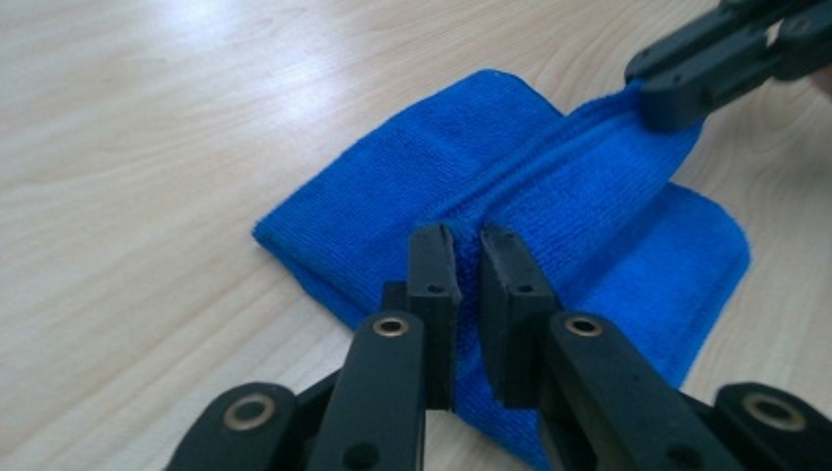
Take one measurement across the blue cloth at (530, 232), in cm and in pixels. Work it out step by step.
True size ~ 14.5 cm
Opposite edges: (391, 119), (691, 362)
Apparent size = sqrt((691 - 391)**2 + (362 - 119)**2) = 386 px
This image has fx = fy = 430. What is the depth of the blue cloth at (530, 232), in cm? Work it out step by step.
Distance = focal length * true size / apparent size = 430 * 14.5 / 386 = 16.2 cm
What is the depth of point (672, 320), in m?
0.15
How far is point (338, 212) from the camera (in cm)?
15.9
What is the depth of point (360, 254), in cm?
14.9
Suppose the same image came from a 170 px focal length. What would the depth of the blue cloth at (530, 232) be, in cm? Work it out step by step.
Distance = focal length * true size / apparent size = 170 * 14.5 / 386 = 6.4 cm
